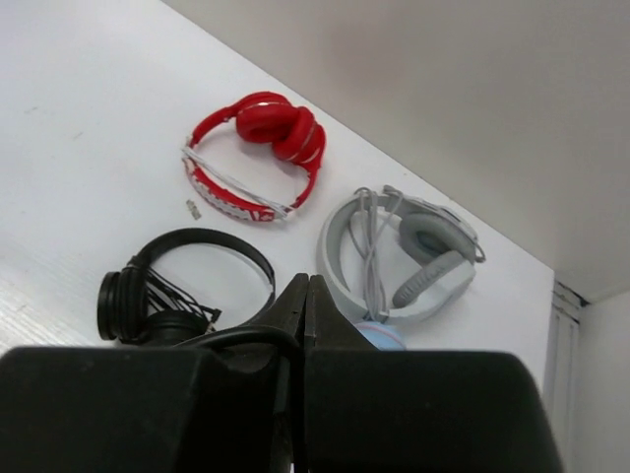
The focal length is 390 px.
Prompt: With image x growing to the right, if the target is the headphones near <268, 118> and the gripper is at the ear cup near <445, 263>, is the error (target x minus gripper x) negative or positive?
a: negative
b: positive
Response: a: negative

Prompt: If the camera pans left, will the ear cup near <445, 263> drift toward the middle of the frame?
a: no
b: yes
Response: a: no

